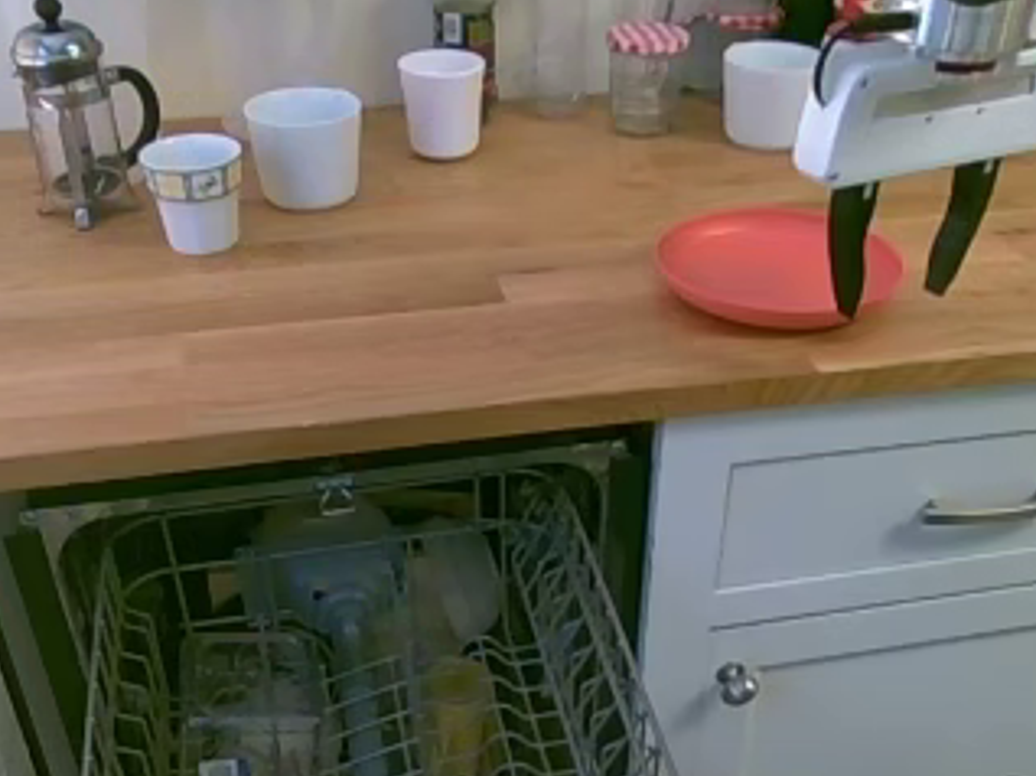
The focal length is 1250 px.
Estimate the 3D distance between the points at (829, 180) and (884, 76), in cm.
6.5
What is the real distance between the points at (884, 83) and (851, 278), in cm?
13.1
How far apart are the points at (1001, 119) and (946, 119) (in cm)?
5.0
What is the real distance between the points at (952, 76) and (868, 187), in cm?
7.8
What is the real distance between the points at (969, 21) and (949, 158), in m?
0.096
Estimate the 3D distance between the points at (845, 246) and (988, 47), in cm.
14.3
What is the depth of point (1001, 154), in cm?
83.4
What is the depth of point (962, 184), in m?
0.845
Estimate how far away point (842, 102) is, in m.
0.737
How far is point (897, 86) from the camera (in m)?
0.750
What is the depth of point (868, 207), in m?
0.801
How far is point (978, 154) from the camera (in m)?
0.815
